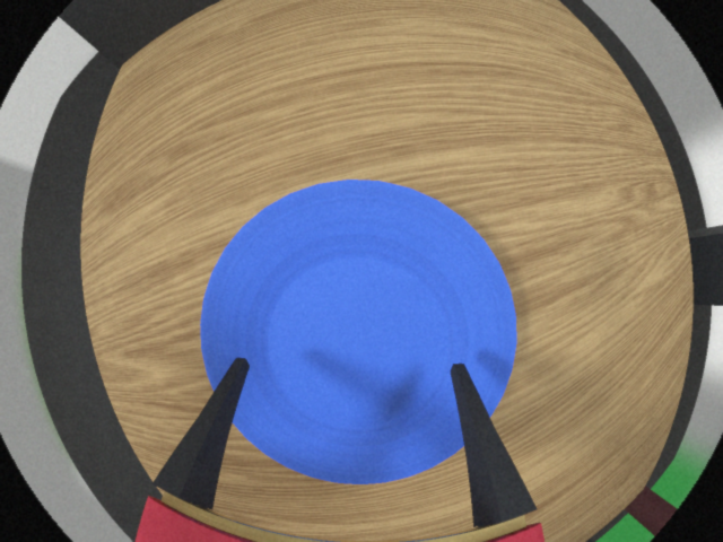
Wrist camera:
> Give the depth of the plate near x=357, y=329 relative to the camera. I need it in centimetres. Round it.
Looking through the camera, the plate near x=357, y=329 is about 14 centimetres away.
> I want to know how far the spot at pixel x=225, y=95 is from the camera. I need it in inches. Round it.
Measured from the camera, the spot at pixel x=225, y=95 is 6 inches away.
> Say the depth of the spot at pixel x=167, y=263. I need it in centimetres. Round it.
The camera sees the spot at pixel x=167, y=263 at a depth of 15 centimetres.
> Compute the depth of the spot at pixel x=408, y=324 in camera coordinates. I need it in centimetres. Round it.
From the lens, the spot at pixel x=408, y=324 is about 14 centimetres away.
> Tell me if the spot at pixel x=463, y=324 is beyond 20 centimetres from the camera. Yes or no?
No.
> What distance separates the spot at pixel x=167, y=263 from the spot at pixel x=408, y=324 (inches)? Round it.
distance from the spot at pixel x=167, y=263 to the spot at pixel x=408, y=324 is roughly 7 inches
